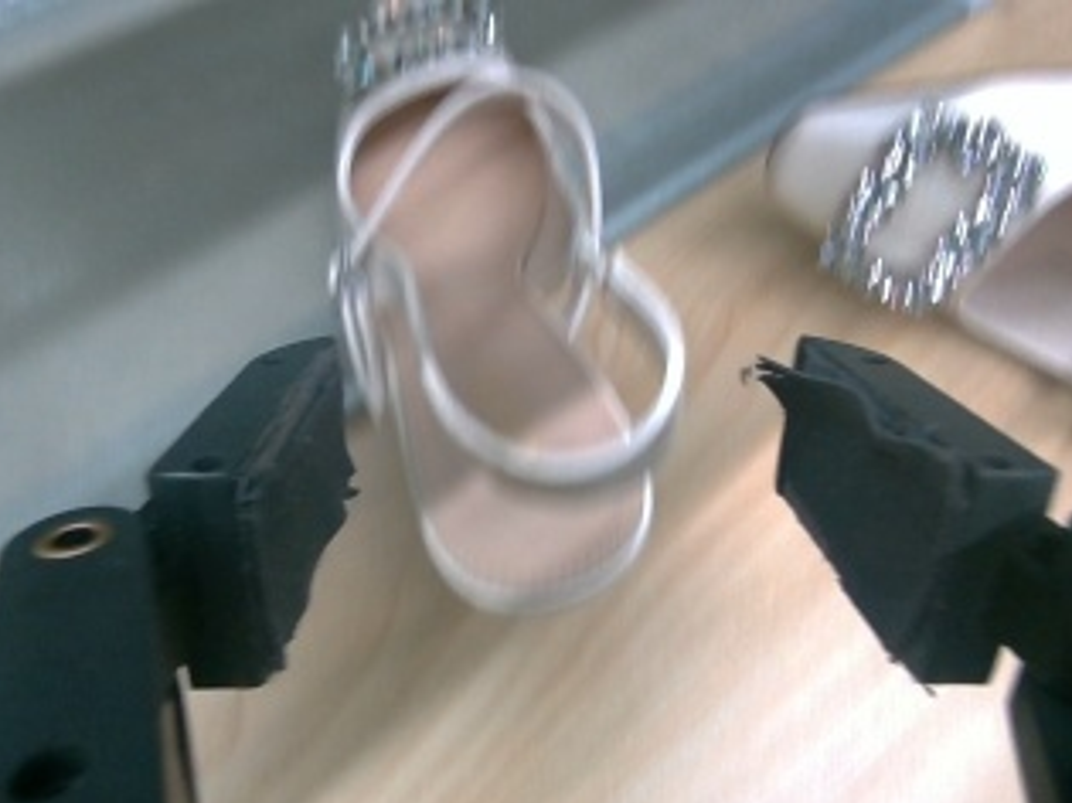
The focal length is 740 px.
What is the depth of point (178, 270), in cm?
25.8
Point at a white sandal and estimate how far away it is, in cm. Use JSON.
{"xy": [1019, 199], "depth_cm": 19.6}
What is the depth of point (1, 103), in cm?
29.1
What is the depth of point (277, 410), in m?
0.087
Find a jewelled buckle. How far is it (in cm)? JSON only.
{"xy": [940, 137], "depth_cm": 19.9}
